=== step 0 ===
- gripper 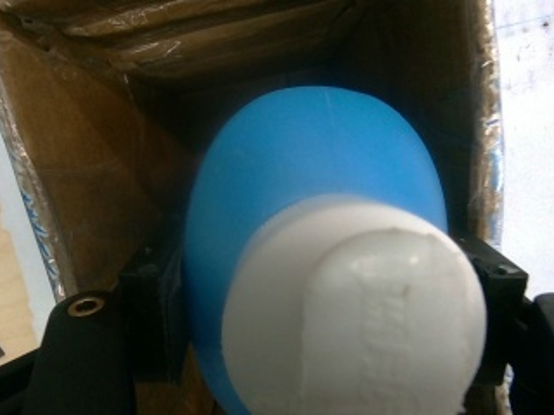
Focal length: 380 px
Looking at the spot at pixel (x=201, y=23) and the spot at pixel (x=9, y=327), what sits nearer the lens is the spot at pixel (x=201, y=23).
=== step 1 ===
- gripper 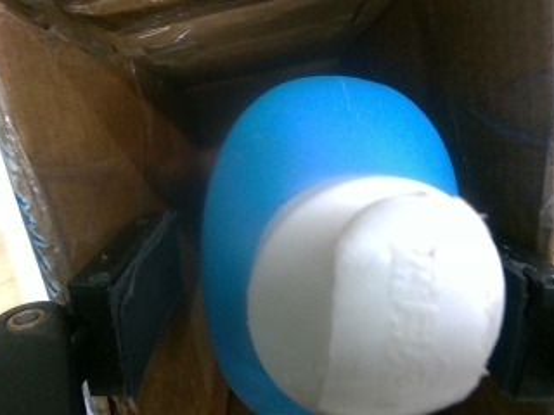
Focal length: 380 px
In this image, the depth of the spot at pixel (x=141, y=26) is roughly 11.5 cm.
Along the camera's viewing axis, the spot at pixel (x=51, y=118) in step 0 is 9.1 cm out.
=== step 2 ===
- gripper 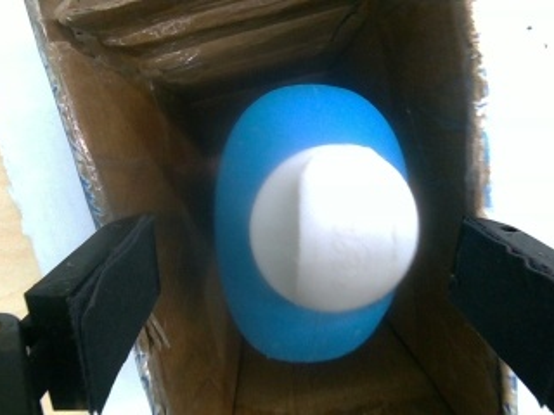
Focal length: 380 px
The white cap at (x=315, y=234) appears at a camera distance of 6.7 cm.
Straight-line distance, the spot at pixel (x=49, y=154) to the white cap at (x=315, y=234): 25.9 cm.
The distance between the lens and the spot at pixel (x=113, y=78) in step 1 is 11.1 cm.
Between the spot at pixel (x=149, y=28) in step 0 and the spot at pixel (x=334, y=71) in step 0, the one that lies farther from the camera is the spot at pixel (x=334, y=71) in step 0.
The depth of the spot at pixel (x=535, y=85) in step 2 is 26.3 cm.
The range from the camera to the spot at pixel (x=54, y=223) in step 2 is 26.6 cm.
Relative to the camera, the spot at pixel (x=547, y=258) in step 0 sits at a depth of 26.4 cm.
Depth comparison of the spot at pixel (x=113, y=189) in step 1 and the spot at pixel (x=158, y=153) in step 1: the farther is the spot at pixel (x=158, y=153) in step 1.
